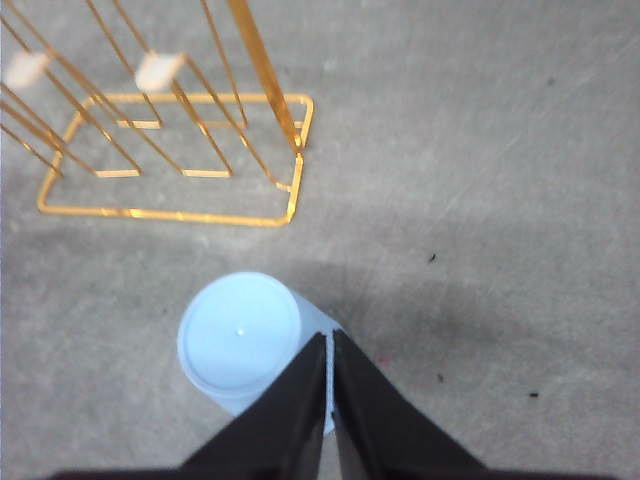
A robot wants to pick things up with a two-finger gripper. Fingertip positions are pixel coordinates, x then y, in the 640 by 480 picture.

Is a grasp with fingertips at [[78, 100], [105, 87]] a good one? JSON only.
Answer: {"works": true}

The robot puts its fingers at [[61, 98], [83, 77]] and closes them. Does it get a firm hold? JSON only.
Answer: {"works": false, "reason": "blocked"}

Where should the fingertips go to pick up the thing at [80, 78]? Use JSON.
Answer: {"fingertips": [[96, 116], [117, 94]]}

